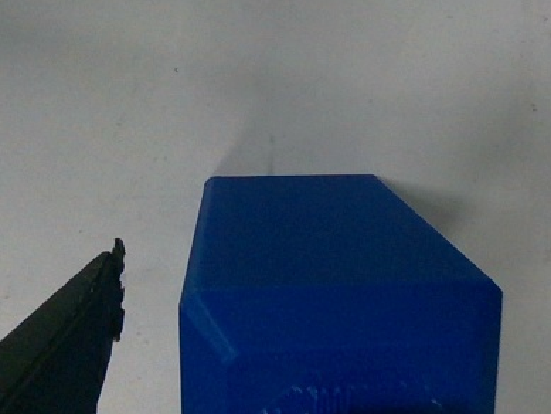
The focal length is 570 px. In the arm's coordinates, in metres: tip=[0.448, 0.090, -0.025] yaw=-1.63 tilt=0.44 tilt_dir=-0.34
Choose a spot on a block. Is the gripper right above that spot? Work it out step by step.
Block: pixel (333, 308)
Spot straight below the gripper: (328, 255)
Offset right in the image ≈ -0.004 m
Offset up in the image ≈ 0.001 m
Image right, in the arm's axes = (cos(yaw), sin(yaw)) = (cos(-1.63), sin(-1.63)) = (-0.059, -0.998)
Image up, in the arm's axes = (-sin(yaw), cos(yaw)) = (0.998, -0.059)
Move = offset right × image right + offset up × image up = -0.004 × (-0.059, -0.998) + 0.001 × (0.998, -0.059) = (0.001, 0.004) m
Goal = tip + move = (0.448, 0.090) + (0.001, 0.004) = (0.449, 0.094) m
Length of the move = √(0.001² + 0.004²) = 0.004 m
Lined up (within 0.02 m)? 0.004 < 0.02, so yes
